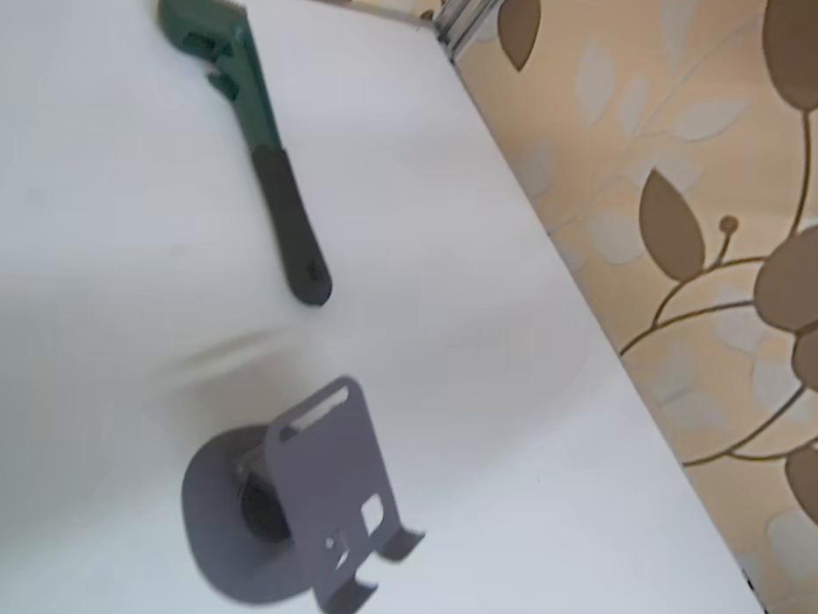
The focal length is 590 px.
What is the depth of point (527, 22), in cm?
65.9
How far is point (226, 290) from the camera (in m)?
0.332
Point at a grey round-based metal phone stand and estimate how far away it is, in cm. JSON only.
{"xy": [288, 504], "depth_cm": 23.3}
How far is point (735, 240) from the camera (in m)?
0.571
